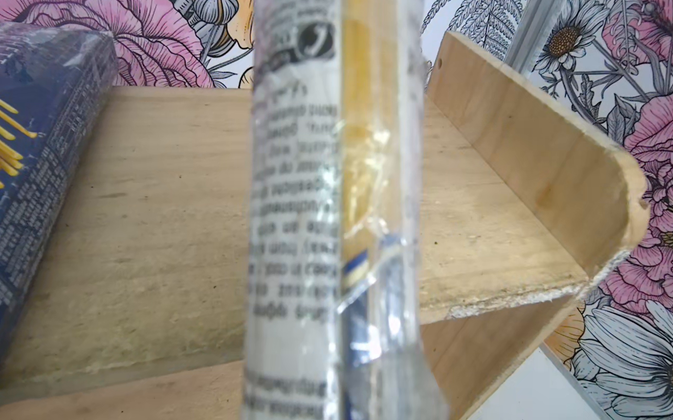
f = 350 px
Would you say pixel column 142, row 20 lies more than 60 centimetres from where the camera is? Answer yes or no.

no

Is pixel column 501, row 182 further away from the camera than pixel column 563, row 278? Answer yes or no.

yes

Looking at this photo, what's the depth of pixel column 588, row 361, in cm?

65.4 centimetres

